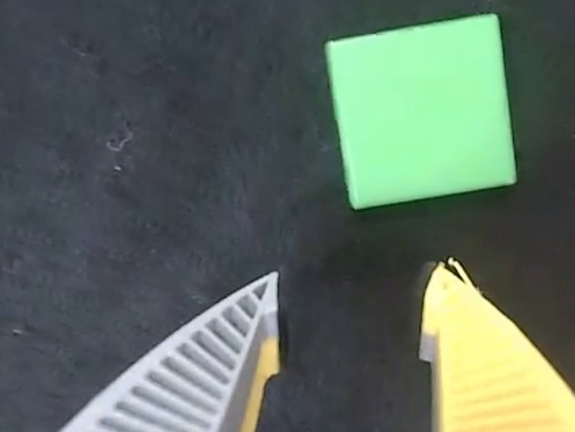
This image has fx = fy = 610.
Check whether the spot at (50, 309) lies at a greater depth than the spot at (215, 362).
Yes.
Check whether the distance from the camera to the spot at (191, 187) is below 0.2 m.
Yes.
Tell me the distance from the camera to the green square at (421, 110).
0.124 m.
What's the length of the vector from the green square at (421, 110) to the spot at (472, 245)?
0.036 m.
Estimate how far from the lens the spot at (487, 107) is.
0.123 m.
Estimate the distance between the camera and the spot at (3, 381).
0.153 m.
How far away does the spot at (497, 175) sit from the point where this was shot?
0.126 m.
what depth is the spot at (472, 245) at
0.140 m.
